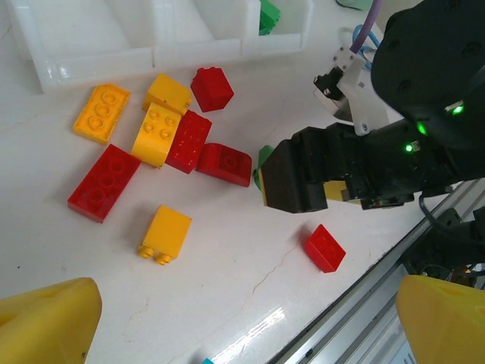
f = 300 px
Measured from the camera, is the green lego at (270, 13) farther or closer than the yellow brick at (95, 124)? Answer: Farther.
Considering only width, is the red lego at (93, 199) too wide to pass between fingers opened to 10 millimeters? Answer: Yes.
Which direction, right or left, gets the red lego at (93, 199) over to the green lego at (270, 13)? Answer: Right.
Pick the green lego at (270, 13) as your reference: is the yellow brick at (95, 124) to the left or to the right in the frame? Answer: Left.
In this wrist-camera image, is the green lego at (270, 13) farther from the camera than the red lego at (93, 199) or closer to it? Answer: Farther.
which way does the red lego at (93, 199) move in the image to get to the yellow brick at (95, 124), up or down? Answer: Up.
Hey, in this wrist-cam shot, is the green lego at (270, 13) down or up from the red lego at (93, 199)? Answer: Up.
